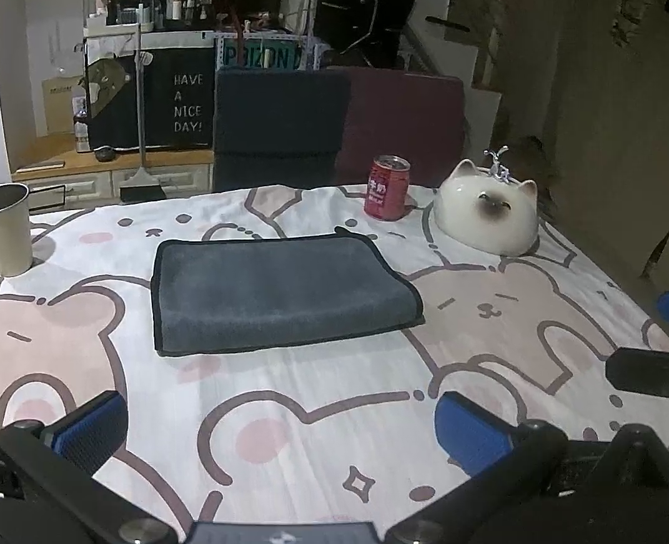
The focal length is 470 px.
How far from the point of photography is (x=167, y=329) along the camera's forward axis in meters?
0.433

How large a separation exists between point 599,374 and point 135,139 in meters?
2.106

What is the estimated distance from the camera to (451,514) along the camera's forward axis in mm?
65

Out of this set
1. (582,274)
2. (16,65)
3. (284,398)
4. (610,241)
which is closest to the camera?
(284,398)

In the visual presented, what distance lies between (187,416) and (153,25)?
78.76 inches

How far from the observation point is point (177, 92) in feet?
6.419

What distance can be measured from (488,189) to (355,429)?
440mm

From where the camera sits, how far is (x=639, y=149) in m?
2.249

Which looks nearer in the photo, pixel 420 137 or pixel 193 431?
pixel 193 431

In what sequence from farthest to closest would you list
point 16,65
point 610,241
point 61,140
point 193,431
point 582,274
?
1. point 610,241
2. point 61,140
3. point 16,65
4. point 582,274
5. point 193,431

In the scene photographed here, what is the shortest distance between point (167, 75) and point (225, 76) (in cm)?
96.1

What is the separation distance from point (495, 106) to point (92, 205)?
224.4cm

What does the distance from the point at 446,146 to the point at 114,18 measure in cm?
174.3

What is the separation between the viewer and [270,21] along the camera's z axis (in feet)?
6.901

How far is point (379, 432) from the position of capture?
0.406 m

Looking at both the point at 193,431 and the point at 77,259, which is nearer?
the point at 193,431

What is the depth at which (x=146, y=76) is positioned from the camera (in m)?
1.866

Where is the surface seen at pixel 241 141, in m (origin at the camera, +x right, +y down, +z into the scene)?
(-0.259, -0.374, 1.273)

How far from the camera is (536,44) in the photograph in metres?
2.653

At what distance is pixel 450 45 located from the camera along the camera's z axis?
2170 millimetres

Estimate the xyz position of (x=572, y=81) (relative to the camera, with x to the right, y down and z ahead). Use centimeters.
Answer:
(161.2, -125.8, 263.3)

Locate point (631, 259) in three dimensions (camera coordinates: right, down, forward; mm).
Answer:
(1820, -88, 2423)
